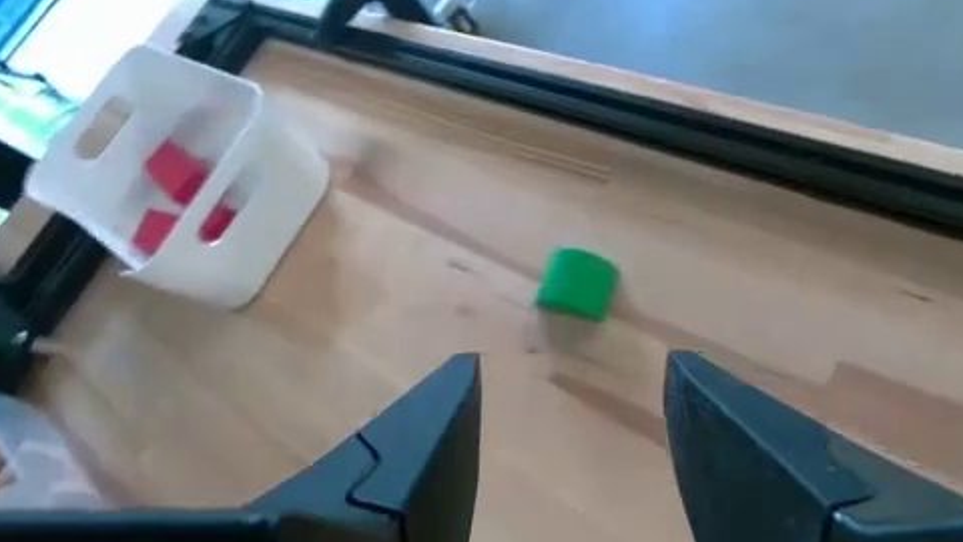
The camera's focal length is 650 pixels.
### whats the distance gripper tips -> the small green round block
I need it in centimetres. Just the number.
22.2

